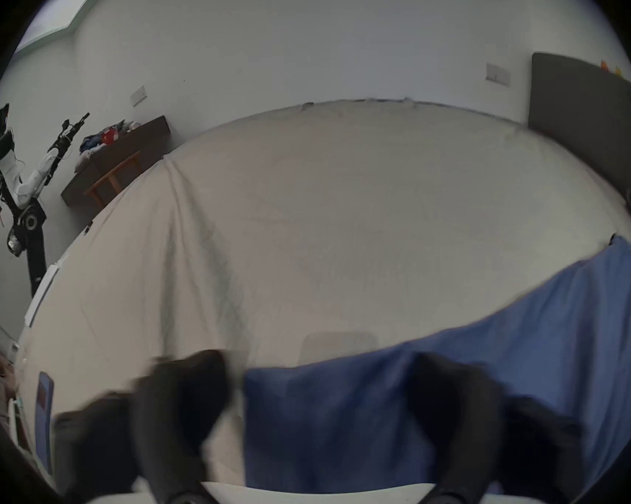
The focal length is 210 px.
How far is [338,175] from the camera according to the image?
0.874ft

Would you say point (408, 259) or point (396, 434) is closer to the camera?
point (396, 434)

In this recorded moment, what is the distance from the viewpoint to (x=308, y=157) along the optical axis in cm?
33.1

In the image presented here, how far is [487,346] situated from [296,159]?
353 mm

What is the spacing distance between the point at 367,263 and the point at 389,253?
0.067 ft

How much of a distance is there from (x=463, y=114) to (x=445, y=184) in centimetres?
75.6

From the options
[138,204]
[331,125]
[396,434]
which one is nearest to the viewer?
[396,434]

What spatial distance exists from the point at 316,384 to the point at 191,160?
64.8 centimetres

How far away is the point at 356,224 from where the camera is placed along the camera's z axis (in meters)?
0.19

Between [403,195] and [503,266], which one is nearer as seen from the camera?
[503,266]

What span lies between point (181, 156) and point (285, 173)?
608mm

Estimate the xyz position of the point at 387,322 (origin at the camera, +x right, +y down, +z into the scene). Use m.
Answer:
(0.046, 0.044, 0.123)

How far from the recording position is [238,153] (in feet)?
1.43

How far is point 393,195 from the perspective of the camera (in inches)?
8.55

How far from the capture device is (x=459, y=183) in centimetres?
22.1

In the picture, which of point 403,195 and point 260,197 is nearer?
point 403,195

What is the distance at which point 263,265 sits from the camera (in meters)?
0.17

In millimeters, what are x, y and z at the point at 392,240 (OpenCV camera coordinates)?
(65, -10, 170)

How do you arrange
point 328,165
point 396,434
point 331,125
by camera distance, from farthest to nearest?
point 331,125 → point 328,165 → point 396,434

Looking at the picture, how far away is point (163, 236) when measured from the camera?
24.2 cm

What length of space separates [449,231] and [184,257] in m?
0.27

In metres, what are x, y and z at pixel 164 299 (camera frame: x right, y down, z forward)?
(-0.145, 0.044, 0.165)

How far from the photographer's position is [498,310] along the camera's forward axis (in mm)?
108
